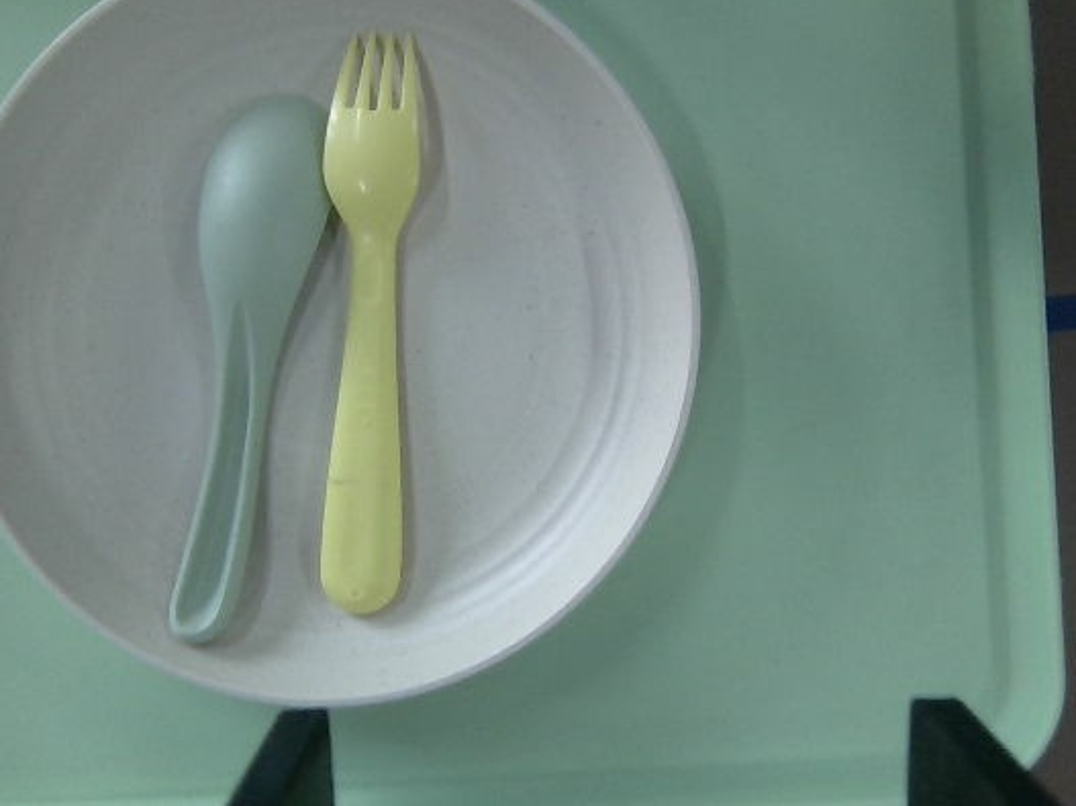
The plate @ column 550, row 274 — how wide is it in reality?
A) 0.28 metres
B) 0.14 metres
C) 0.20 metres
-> C)
